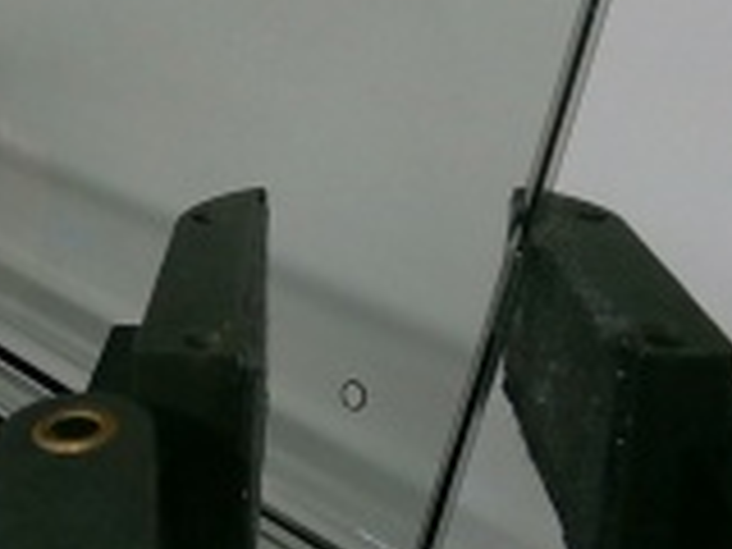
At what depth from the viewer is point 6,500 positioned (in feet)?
0.207

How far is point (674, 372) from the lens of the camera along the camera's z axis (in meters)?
0.074

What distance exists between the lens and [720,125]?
0.607 ft

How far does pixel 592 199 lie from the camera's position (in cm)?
18.2

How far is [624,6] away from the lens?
0.682 feet

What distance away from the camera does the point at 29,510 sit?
62 mm

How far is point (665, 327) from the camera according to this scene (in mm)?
78
